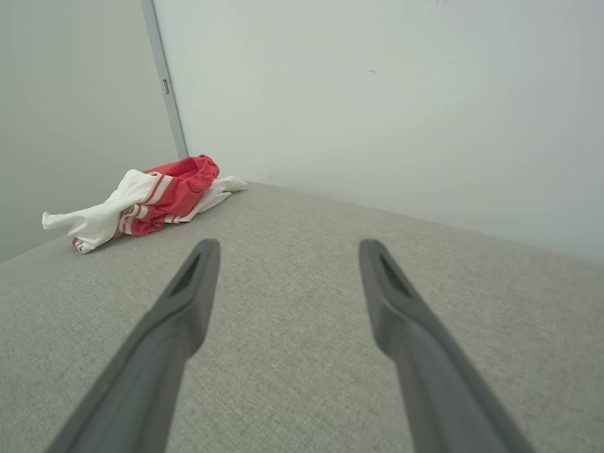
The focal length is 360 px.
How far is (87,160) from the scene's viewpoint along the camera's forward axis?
2.734 ft

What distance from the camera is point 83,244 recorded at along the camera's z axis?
42.2 cm

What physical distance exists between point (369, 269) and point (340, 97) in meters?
0.60

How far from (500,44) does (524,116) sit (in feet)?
0.32

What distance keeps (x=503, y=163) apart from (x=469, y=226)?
0.11 metres

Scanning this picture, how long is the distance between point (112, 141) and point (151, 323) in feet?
3.09

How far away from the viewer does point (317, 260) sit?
36.1 cm

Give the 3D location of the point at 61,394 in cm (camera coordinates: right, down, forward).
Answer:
(-17.7, 12.4, 24.5)

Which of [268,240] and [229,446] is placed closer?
[229,446]

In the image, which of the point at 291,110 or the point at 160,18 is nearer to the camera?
the point at 291,110

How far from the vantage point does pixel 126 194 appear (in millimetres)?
449

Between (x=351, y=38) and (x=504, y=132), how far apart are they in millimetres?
285

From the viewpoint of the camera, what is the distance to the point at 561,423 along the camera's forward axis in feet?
0.64

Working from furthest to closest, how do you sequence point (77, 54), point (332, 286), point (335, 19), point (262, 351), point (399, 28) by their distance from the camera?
point (77, 54) → point (335, 19) → point (399, 28) → point (332, 286) → point (262, 351)

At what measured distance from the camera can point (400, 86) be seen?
1.845ft

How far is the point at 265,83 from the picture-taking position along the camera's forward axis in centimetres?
74.2

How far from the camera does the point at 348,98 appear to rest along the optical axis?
632mm

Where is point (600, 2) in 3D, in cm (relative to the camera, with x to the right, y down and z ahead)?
(32.9, -24.8, 38.4)

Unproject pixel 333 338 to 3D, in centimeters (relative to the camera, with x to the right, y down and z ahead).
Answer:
(2.3, 8.4, 26.3)

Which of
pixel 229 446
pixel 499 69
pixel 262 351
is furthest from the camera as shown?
pixel 499 69

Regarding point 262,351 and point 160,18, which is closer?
point 262,351

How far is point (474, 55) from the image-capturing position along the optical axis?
48.2cm

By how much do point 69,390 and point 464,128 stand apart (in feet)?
1.84
